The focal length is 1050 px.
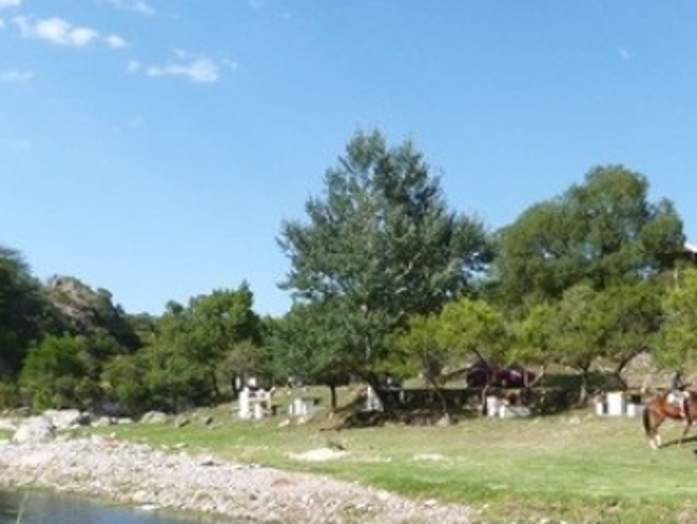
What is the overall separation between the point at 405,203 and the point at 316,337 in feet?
35.4

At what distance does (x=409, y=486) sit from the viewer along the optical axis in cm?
3041

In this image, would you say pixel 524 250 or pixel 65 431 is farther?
pixel 524 250

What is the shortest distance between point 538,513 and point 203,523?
9546 millimetres

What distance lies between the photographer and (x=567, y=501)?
2600 cm

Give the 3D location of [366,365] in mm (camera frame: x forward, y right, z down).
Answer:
(57431, 1052, 5697)

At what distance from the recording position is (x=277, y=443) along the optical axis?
163 ft

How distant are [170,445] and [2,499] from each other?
1638cm

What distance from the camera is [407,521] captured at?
2743 cm

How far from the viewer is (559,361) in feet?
178

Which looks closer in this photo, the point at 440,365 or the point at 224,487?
the point at 224,487

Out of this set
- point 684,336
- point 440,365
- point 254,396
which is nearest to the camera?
point 684,336

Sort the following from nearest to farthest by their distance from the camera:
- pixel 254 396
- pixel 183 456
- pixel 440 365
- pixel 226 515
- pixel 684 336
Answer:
pixel 226 515 → pixel 684 336 → pixel 183 456 → pixel 440 365 → pixel 254 396

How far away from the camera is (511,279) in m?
76.9

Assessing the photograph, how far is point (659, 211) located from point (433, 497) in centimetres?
5426

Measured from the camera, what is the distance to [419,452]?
4067cm

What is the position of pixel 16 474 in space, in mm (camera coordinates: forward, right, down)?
(44624, -13872, 8961)

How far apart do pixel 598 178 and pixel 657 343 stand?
37.0 meters

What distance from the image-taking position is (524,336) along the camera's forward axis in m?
52.8

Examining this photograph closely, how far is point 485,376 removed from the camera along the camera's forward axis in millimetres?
58988

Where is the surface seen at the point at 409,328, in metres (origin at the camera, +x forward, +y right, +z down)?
(56.80, 3.36, 3.63)

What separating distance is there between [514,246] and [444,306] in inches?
949
